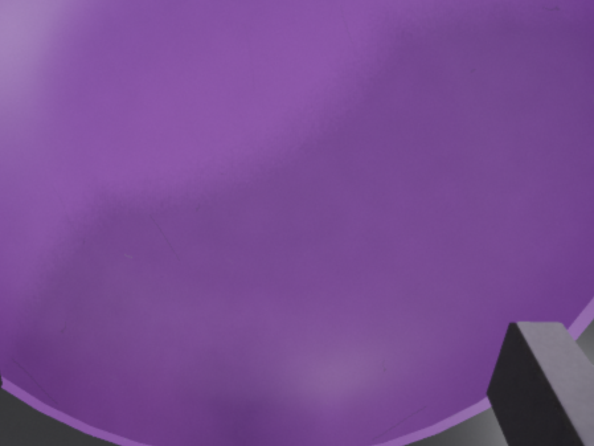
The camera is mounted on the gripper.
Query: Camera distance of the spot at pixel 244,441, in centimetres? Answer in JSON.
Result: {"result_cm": 14.2}
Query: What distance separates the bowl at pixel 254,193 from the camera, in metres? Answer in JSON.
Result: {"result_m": 0.137}
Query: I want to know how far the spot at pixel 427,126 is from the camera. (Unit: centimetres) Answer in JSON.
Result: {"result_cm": 12.9}
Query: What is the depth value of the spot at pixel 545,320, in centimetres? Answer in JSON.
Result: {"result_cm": 12.3}
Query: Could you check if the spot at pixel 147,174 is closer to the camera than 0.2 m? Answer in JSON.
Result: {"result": true}
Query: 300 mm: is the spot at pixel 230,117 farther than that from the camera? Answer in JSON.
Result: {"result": false}
